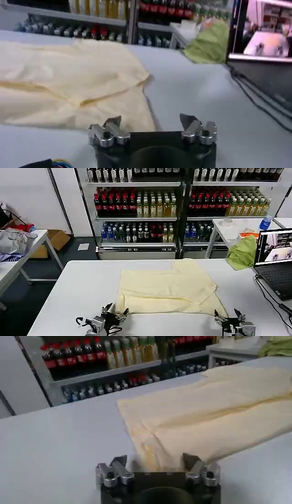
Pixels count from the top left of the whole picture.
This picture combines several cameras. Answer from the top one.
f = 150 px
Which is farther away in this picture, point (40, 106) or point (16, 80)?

Point (16, 80)

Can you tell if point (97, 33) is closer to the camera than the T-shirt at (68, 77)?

No

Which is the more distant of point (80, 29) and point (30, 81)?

Point (80, 29)

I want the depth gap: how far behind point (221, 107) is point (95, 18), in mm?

837 mm

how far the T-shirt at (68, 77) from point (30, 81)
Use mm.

69 mm

